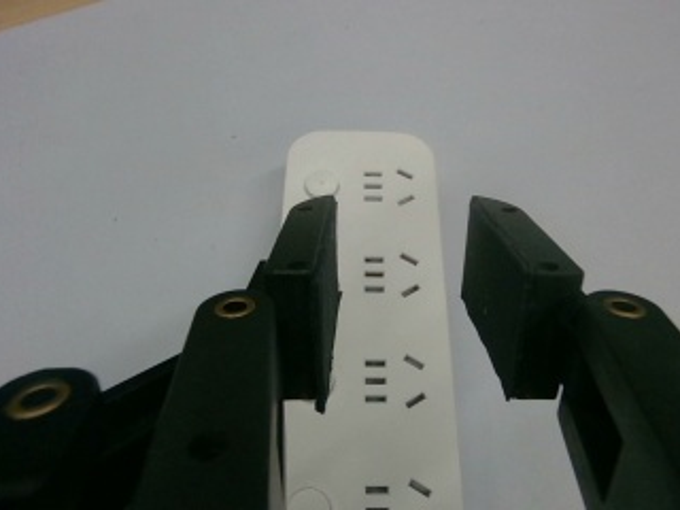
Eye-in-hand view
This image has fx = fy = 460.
Point [600, 194] is at a depth of 237 mm.
Measured point to point, the strip located at [394, 298] and point [600, 194] are 141 mm apart.
The strip located at [394, 298] sits 179 mm from the camera.
Out of point [151, 164] and point [264, 338], closest to the camera is point [264, 338].
Of point [606, 353] and point [251, 30], nearest the camera position is point [606, 353].
The distance from the camera to point [483, 307] comes out to 99 mm.
